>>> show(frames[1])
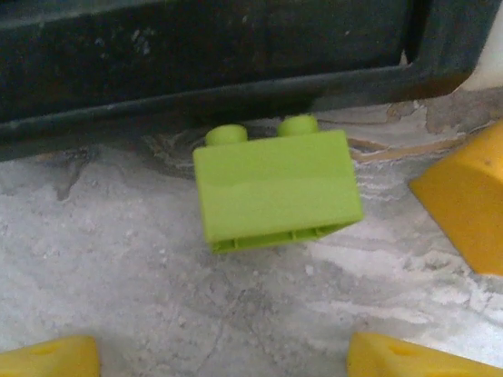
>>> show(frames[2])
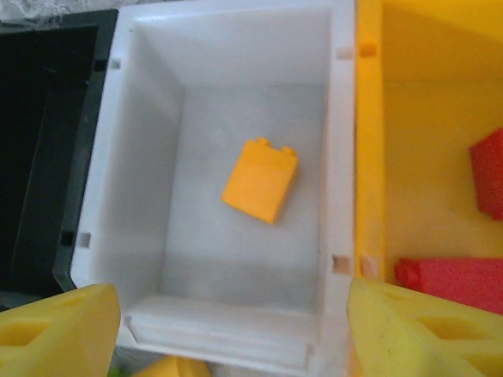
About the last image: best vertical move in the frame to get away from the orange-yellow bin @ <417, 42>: down
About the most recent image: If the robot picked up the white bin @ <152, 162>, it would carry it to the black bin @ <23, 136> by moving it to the left in the frame.
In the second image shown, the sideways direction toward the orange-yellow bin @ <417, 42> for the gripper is right.
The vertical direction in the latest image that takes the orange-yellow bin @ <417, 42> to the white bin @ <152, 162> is down.
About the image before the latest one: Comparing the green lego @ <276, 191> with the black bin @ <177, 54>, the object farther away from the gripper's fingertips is the black bin.
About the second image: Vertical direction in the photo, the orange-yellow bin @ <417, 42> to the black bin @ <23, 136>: down.
